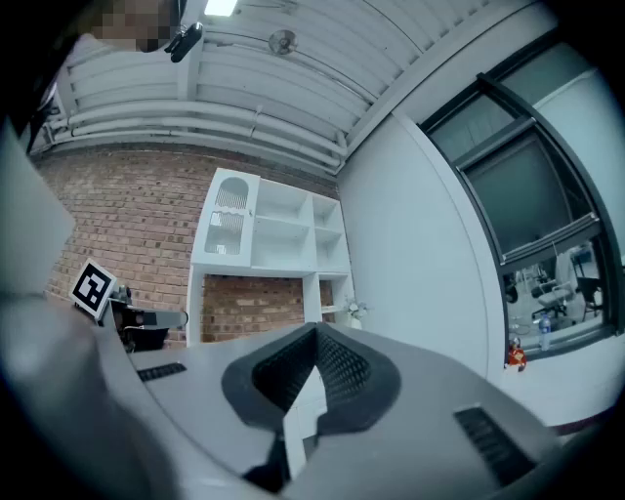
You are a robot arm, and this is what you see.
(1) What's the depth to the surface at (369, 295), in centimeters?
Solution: Approximately 119.9 centimeters
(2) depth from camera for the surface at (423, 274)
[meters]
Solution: Approximately 0.837 meters
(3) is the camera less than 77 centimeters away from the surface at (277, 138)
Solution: No
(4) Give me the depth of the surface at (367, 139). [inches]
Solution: Approximately 53.5 inches
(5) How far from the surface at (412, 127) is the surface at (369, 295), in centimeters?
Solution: Approximately 151.0 centimeters
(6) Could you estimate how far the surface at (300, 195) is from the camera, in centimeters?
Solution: Approximately 112.7 centimeters
